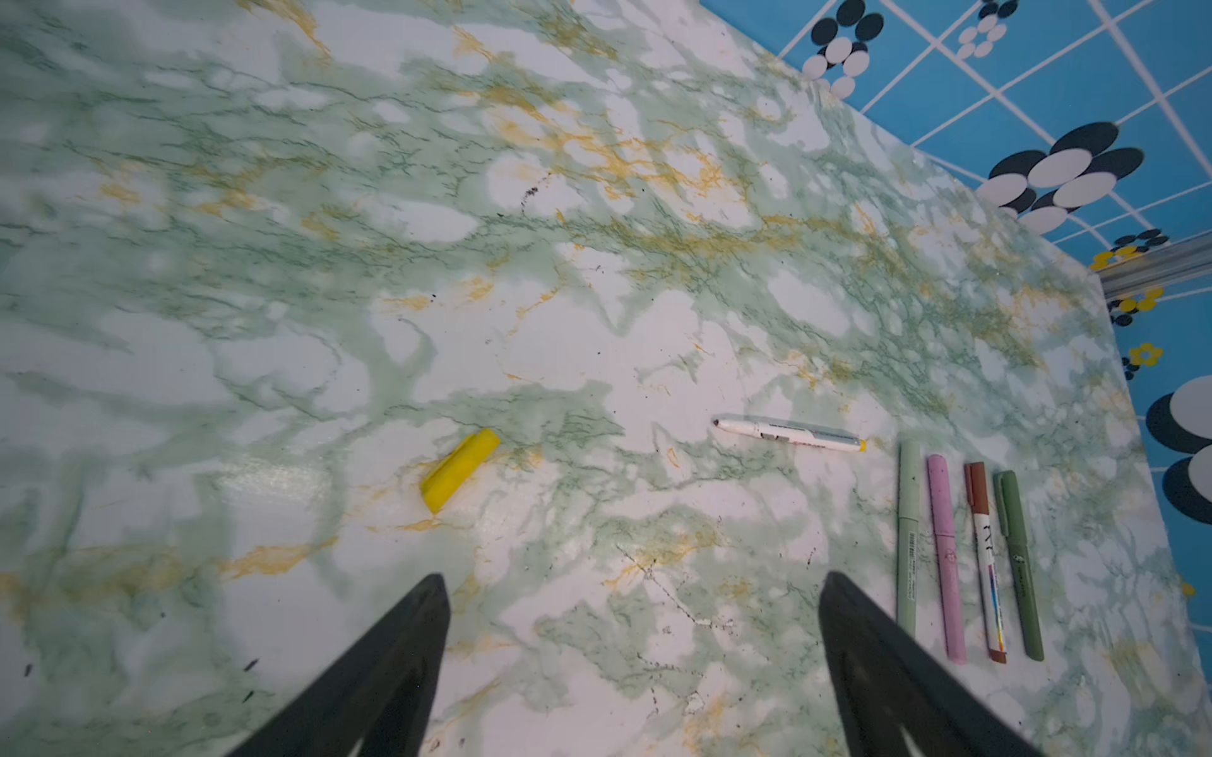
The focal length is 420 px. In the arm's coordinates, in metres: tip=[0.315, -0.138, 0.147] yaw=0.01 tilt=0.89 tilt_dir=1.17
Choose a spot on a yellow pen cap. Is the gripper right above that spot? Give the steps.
Yellow pen cap: pixel (439, 484)
Going straight down, the gripper lands at: (509, 550)
Offset right in the picture: about -0.036 m
Offset up in the picture: about 0.028 m
Picture right, in the arm's axes = (cos(yaw), sin(yaw)) = (cos(0.01), sin(0.01)) = (1.000, 0.010)
Picture up, in the arm's axes = (-sin(yaw), cos(yaw)) = (-0.010, 1.000)
Move = offset right * picture right + offset up * picture up = -0.036 * (1.000, 0.010) + 0.028 * (-0.010, 1.000) = (-0.036, 0.028) m
Target = tip + move = (0.315, -0.138) + (-0.036, 0.028) = (0.279, -0.110) m
Length of the move = sqrt((-0.036)^2 + 0.028^2) = 0.046 m
Lined up (within 0.02 m)? 0.046 >= 0.02, so no
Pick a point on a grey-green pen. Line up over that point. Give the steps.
Grey-green pen: pixel (1012, 522)
Going straight down, the gripper lands at: (509, 550)
Offset right in the picture: about 0.420 m
Offset up in the picture: about 0.005 m
Picture right, in the arm's axes = (cos(yaw), sin(yaw)) = (cos(0.01), sin(0.01)) = (1.000, 0.010)
Picture up, in the arm's axes = (-sin(yaw), cos(yaw)) = (-0.010, 1.000)
Move = offset right * picture right + offset up * picture up = 0.420 * (1.000, 0.010) + 0.005 * (-0.010, 1.000) = (0.420, 0.009) m
Target = tip + move = (0.315, -0.138) + (0.420, 0.009) = (0.735, -0.129) m
Length of the move = sqrt(0.420^2 + 0.009^2) = 0.420 m
Lined up before the move (within 0.02 m)? 0.420 >= 0.02, so no
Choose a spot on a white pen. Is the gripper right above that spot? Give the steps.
White pen: pixel (797, 434)
Going straight down, the gripper lands at: (509, 550)
Offset right in the picture: about 0.183 m
Offset up in the picture: about 0.061 m
Picture right, in the arm's axes = (cos(yaw), sin(yaw)) = (cos(0.01), sin(0.01)) = (1.000, 0.010)
Picture up, in the arm's axes = (-sin(yaw), cos(yaw)) = (-0.010, 1.000)
Move = offset right * picture right + offset up * picture up = 0.183 * (1.000, 0.010) + 0.061 * (-0.010, 1.000) = (0.182, 0.063) m
Target = tip + move = (0.315, -0.138) + (0.182, 0.063) = (0.497, -0.075) m
Length of the move = sqrt(0.182^2 + 0.063^2) = 0.193 m
Lined up (within 0.02 m)? 0.193 >= 0.02, so no
